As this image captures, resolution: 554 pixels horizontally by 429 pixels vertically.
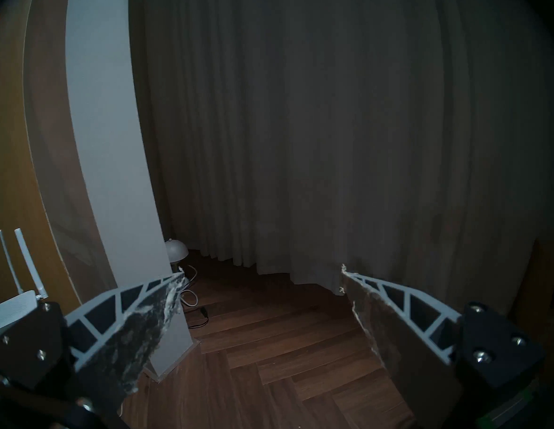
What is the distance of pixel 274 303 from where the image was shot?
47.90 inches

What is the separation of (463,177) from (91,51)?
52.89 inches

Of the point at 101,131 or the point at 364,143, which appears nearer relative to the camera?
the point at 101,131

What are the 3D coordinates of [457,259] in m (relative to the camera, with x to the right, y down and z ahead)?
(0.822, 0.205, 0.964)

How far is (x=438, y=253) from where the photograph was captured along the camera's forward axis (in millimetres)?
1001

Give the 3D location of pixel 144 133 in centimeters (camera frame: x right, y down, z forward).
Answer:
(-92.8, -56.9, 149.9)

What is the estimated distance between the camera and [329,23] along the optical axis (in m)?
0.880

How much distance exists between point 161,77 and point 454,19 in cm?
164.2

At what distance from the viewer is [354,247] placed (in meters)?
1.190

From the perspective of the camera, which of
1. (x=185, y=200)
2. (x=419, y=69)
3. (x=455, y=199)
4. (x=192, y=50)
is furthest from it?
(x=185, y=200)

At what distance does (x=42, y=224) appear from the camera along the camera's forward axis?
825 millimetres

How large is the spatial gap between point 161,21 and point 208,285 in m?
1.746

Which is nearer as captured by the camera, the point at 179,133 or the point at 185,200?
the point at 179,133

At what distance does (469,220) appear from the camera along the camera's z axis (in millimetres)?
895

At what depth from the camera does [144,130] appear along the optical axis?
1.495 metres

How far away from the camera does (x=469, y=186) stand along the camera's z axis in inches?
33.91

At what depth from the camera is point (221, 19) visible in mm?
1066

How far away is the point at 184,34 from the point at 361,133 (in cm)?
119.7

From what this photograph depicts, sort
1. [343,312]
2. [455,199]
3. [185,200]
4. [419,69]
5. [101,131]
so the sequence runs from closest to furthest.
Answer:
[101,131], [419,69], [455,199], [343,312], [185,200]

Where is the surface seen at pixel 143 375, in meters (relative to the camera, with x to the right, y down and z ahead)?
(-0.532, 0.656, 0.799)

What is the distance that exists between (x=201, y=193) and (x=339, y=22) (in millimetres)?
1237

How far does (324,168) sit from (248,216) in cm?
56.7

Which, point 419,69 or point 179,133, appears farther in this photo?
point 179,133
